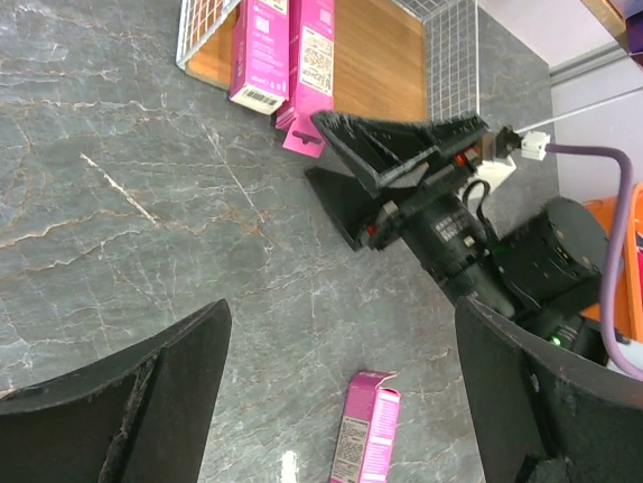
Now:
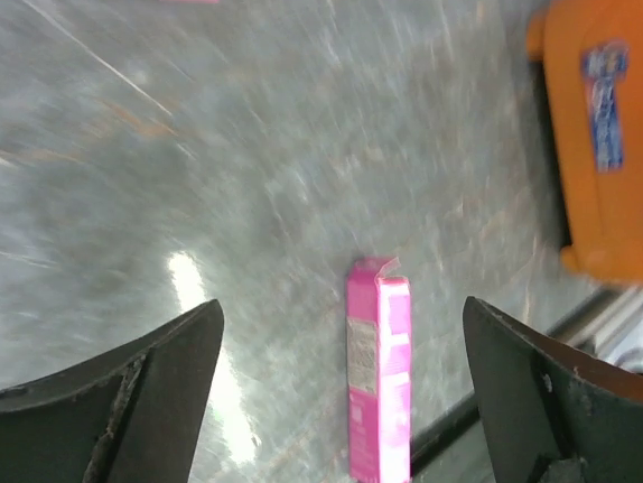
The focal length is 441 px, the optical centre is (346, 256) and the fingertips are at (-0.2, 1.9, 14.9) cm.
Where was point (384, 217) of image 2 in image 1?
[388, 343]
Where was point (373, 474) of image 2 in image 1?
out of view
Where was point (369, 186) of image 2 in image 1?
[381, 315]
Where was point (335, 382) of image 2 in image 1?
[321, 472]
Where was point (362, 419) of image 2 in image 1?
out of view
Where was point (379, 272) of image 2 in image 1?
[380, 381]
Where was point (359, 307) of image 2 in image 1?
[356, 409]
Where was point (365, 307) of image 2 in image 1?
[362, 409]
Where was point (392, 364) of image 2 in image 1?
[374, 462]
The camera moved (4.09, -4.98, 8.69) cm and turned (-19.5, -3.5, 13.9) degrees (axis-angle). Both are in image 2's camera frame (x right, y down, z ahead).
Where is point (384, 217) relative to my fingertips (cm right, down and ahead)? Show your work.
Same point in image 1: (388, 343)
Lens distortion: small
Corrected for the turn = (388, 343) rotated by (19.5, 3.5, -13.9) degrees = (417, 177)
Disparity in y = 177 - 217 = -40 px
Pixels from centre = 177 - 256 = -79 px
Depth = (focal length * move down - pixels from centre * move ahead) / disparity = (441 * (-4.98) - (-79) * 8.69) / (-40) = (-2196.18 - (-686.51)) / (-40) = -1509.67 / (-40) = 37.7 cm
Right of the camera = (x - centre x) * depth / focal length = (384 - 346) * 37.7 / 441 = 3.2 cm
Down from the camera = (y - centre y) * depth / focal length = (217 - 256) * 37.7 / 441 = -3.3 cm
Offset = (right, down, depth) - fingertips = (3.2, -3.3, 37.7) - (-0.2, 1.9, 14.9) = (3.4, -5.2, 22.8) cm
If I closed now, would that point be between the fingertips? no
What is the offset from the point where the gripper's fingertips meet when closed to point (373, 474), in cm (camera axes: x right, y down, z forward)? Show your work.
Same point in image 1: out of view, so can't triangulate
Estimated depth ≈ 32.8 cm
Right of the camera ≈ 2.0 cm
Down from the camera ≈ 16.4 cm
Offset = (right, down, depth) - fingertips = (2.0, 16.4, 32.8) - (-0.2, 1.9, 14.9) = (2.2, 14.5, 17.9) cm
If I closed now, would that point be between the fingertips? no
